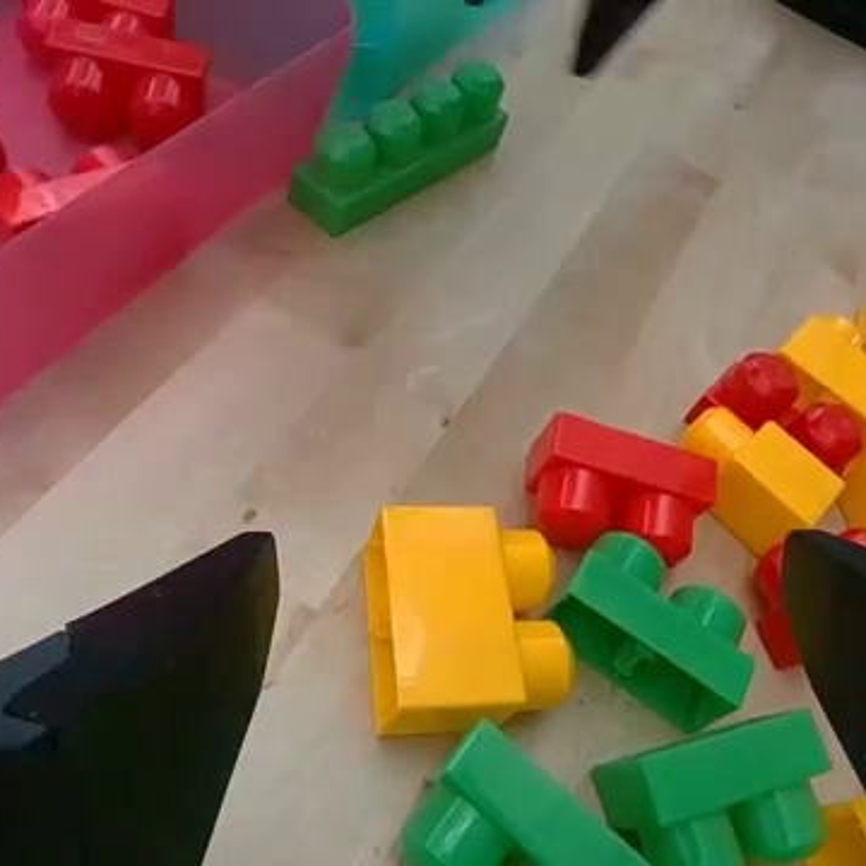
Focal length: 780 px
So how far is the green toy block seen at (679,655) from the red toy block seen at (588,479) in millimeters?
67 mm.
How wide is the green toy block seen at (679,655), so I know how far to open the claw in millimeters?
42 mm.
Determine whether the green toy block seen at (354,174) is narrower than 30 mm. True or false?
False.
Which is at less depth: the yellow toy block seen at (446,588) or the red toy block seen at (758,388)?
The yellow toy block.
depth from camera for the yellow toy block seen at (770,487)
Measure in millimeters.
295 mm.
